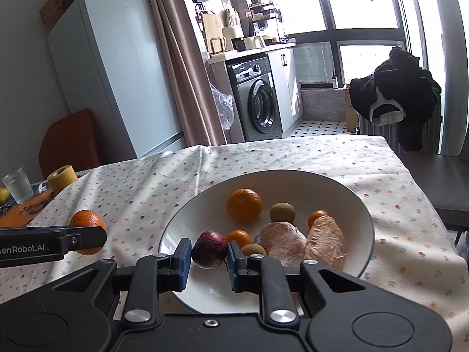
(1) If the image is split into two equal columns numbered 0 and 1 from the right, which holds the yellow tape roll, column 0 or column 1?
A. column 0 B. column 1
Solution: B. column 1
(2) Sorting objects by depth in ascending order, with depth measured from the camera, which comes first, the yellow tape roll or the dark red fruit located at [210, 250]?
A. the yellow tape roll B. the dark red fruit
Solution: B. the dark red fruit
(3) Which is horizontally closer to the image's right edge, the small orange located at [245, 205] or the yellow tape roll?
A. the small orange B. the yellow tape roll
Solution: A. the small orange
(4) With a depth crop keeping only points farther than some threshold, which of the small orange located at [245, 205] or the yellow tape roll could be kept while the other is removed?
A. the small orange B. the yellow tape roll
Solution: B. the yellow tape roll
